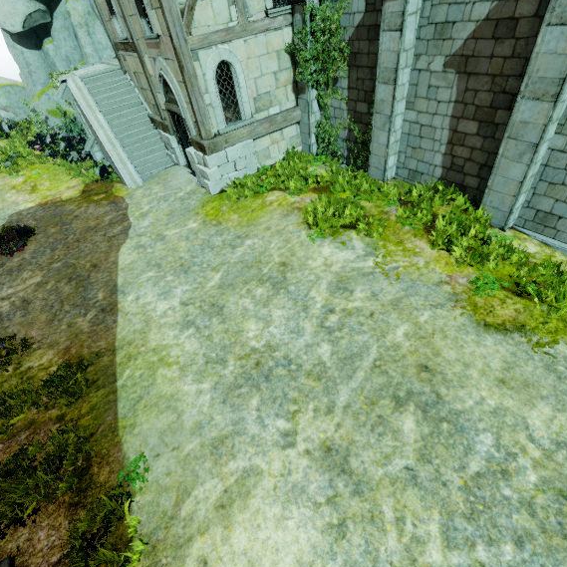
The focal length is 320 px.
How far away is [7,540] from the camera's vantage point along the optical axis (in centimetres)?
470

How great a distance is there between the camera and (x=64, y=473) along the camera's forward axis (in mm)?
5143

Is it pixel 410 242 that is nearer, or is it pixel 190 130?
pixel 410 242

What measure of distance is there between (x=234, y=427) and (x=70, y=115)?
24329mm

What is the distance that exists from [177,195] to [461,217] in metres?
9.78

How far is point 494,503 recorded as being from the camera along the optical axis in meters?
4.00

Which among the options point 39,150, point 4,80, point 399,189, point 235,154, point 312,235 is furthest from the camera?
point 4,80

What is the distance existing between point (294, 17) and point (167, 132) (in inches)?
254

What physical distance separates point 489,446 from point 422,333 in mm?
1976

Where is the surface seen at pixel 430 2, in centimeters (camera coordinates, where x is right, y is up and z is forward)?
(343, 656, 737)

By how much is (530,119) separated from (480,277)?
3.28 metres

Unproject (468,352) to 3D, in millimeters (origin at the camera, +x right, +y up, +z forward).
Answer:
(3118, -1150, 5479)

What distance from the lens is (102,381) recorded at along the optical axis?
654 centimetres

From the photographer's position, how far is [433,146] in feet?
28.9

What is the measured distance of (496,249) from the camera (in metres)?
7.06

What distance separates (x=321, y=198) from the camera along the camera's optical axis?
31.5ft

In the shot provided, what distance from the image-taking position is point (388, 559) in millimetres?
3766

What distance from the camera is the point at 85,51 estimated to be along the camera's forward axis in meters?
18.1

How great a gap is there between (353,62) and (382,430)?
33.7 feet

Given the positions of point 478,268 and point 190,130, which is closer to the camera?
point 478,268

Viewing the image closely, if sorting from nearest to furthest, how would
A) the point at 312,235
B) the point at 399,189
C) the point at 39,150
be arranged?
the point at 312,235, the point at 399,189, the point at 39,150

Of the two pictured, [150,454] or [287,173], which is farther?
[287,173]

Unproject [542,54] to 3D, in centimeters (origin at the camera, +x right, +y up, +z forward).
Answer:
(472, 419, 584)
